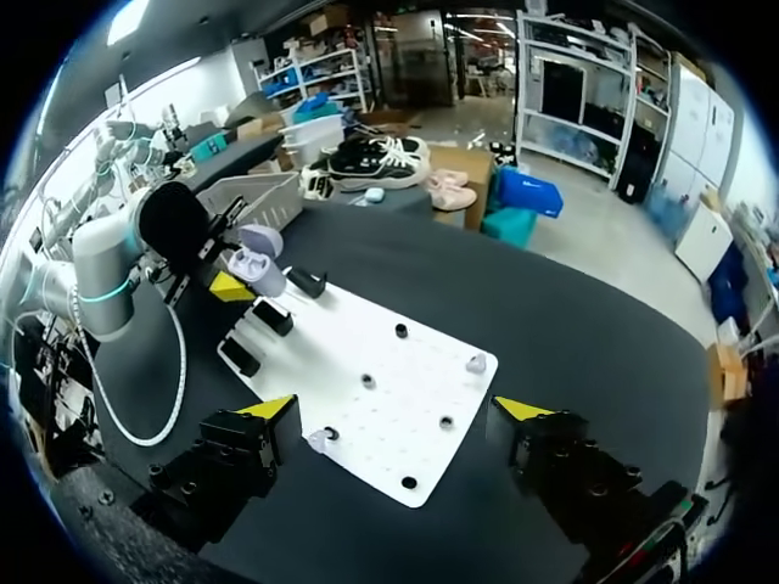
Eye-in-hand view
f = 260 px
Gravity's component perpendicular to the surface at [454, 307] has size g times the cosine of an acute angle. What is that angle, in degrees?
0°
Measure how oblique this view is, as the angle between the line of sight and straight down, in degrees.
40°
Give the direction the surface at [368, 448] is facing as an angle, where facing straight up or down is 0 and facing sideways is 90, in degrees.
1°
